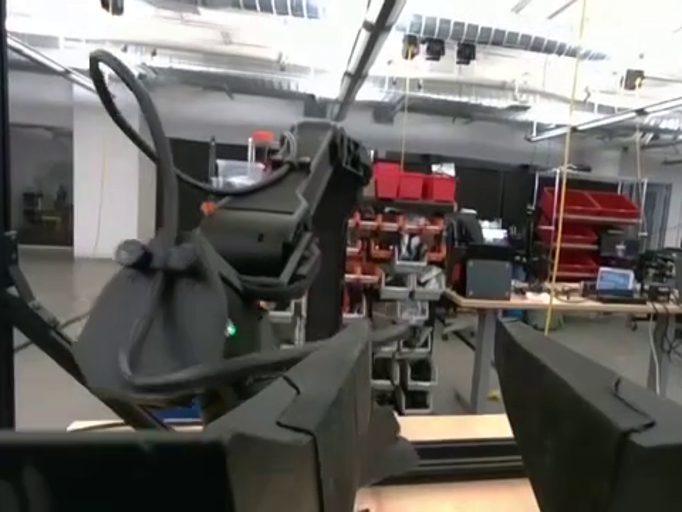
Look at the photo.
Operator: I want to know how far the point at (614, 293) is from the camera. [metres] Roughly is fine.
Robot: 2.4 m
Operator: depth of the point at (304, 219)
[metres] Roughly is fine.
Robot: 0.3 m
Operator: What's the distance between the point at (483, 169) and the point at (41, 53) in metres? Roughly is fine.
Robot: 4.6 m
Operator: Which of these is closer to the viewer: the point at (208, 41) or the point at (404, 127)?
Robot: the point at (208, 41)
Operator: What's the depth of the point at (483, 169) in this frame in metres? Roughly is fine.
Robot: 4.9 m
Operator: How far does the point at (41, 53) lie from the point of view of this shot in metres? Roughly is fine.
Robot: 4.8 m
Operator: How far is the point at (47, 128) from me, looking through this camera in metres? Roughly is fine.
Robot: 5.0 m
